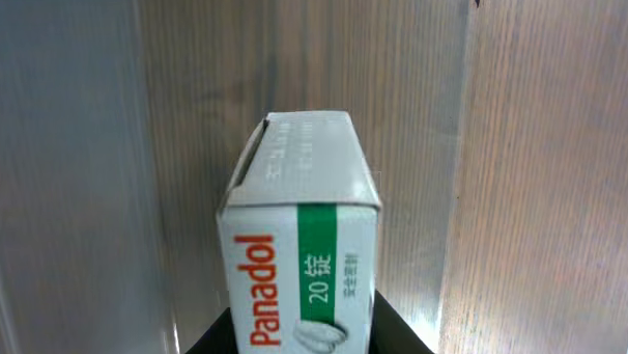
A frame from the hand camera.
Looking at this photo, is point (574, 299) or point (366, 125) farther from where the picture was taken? point (574, 299)
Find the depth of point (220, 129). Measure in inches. about 4.7 in
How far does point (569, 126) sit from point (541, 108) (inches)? about 0.6 in
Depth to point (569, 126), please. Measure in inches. about 5.2 in
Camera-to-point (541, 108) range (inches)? about 5.1 in
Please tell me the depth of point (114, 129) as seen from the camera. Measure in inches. about 4.5 in
